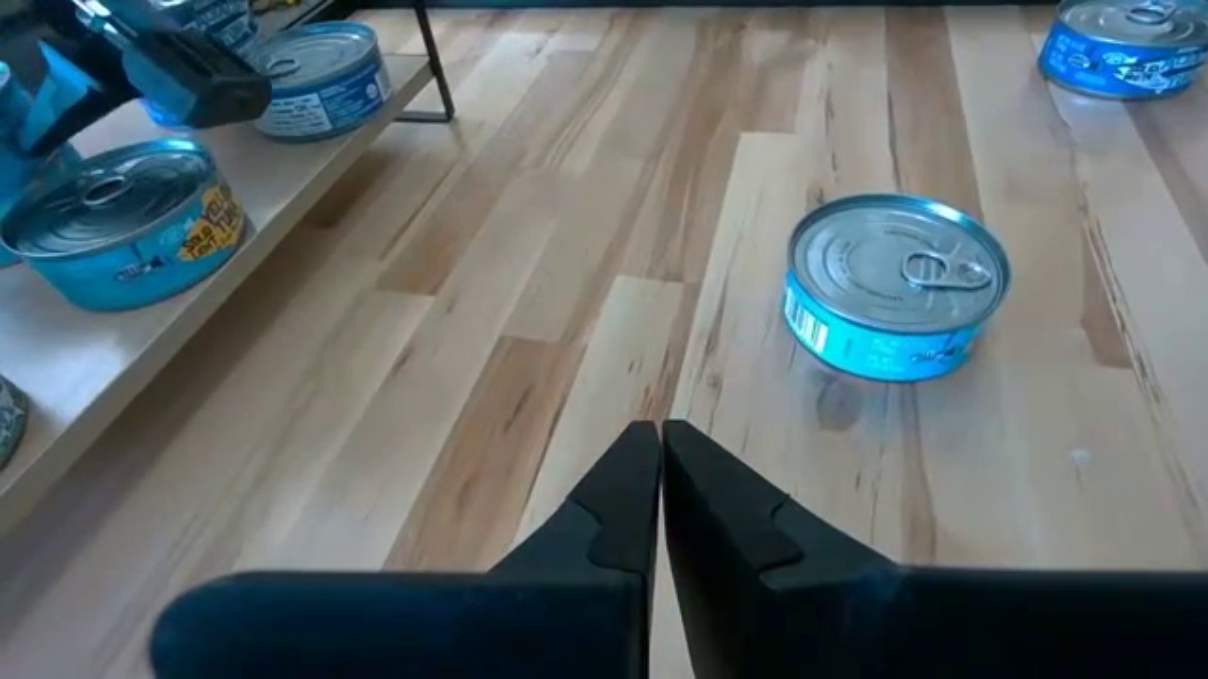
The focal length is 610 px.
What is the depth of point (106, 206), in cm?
26.2
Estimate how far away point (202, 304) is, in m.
0.268
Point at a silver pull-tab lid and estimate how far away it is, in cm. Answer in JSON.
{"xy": [933, 270], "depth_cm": 24.7}
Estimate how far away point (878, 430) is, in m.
0.236
